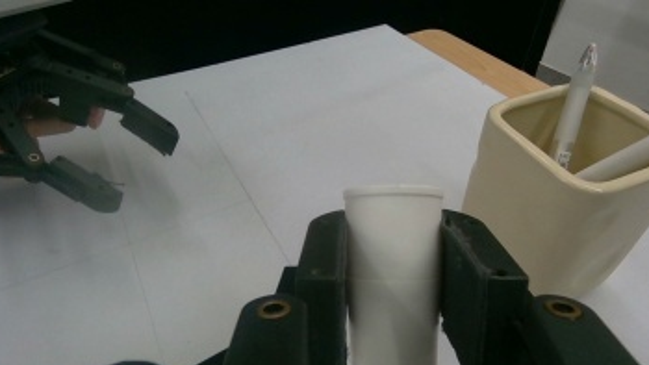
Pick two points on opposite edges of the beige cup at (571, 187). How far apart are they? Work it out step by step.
Physical size: about 10.3 cm
Opposite edges: (484, 123), (638, 237)
Apparent size = sqrt((638 - 484)^2 + (237 - 123)^2) = 192 px
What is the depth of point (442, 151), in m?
0.370
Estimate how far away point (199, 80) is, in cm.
45.6
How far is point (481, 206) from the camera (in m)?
0.238
